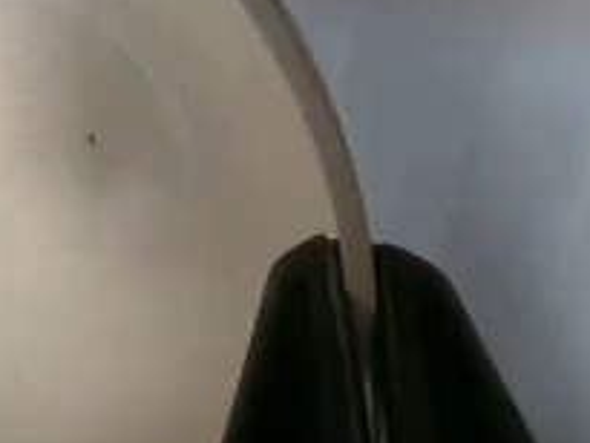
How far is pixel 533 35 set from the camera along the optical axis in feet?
1.598

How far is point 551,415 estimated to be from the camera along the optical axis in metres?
0.602

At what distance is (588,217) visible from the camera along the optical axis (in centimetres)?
59.3

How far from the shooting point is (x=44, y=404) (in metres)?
0.182

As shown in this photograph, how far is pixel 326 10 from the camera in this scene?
51.2 centimetres

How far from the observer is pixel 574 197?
23.45 inches

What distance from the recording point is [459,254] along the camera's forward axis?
0.614 m

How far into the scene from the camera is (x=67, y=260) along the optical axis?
0.600 feet
